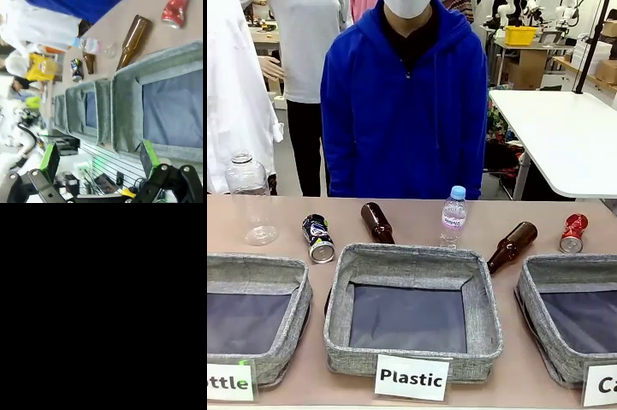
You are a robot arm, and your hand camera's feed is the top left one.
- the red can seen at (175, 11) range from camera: 11.4in
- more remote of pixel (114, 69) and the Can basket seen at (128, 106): pixel (114, 69)
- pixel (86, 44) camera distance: 20.0in
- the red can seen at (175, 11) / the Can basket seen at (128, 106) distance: 11.4in
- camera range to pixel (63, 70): 46.2in
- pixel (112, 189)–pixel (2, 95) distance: 236.7in
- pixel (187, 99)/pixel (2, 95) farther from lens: pixel (2, 95)
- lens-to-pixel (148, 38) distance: 16.4in
